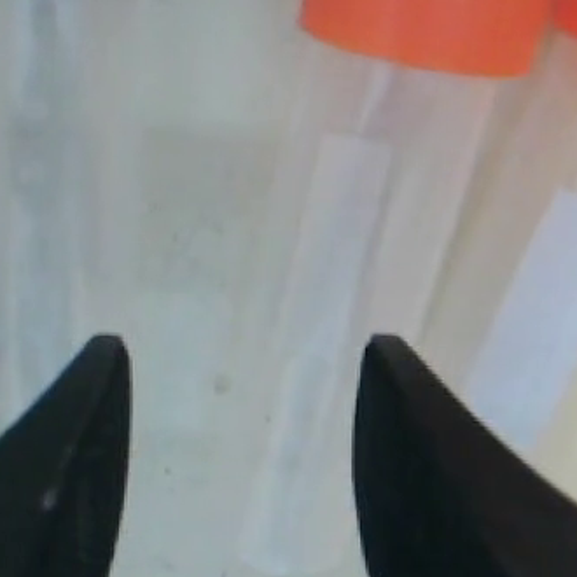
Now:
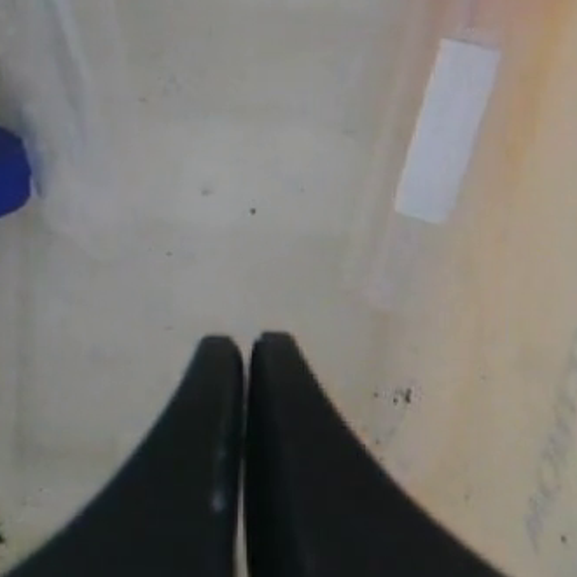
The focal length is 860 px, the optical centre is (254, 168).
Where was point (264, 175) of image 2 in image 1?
[307, 367]
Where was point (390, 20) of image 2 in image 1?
[491, 157]
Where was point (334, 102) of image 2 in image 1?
[407, 268]
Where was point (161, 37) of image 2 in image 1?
[161, 182]
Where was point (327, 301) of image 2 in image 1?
hidden
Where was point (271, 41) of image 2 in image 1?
[318, 186]
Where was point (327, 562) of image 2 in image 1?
on the gripper
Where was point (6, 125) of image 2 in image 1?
out of view
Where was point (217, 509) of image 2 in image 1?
on the gripper
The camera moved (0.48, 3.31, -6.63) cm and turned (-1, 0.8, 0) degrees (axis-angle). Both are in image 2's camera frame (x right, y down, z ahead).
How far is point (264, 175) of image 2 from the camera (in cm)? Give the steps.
In image 1: (307, 367)
Lens distortion: small
With the camera's turn undone = (307, 367) rotated by (1, -0.8, 0) degrees = (295, 351)
Shift in y = 351 − 175 = 176 px
Pixels from centre = 351 − 168 = 183 px
Depth = (focal length × move down − pixels from centre × move ahead) ÷ shift = (860 × 3.31 − 183 × (-6.63)) ÷ 176 = (2846.6 − (-1213.29)) ÷ 176 = 4059.89 ÷ 176 = 23.1 cm
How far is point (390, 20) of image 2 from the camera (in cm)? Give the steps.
In image 1: (491, 157)
Lens distortion: small
With the camera's turn undone = (491, 157) rotated by (1, -0.8, 0) degrees = (478, 142)
Shift in y = 142 − 20 = 122 px
Pixels from centre = 142 − 168 = -26 px
Depth = (focal length × move down − pixels from centre × move ahead) ÷ shift = (860 × 3.31 − (-26) × (-6.63)) ÷ 122 = (2846.6 − 172.38) ÷ 122 = 2674.22 ÷ 122 = 21.9 cm
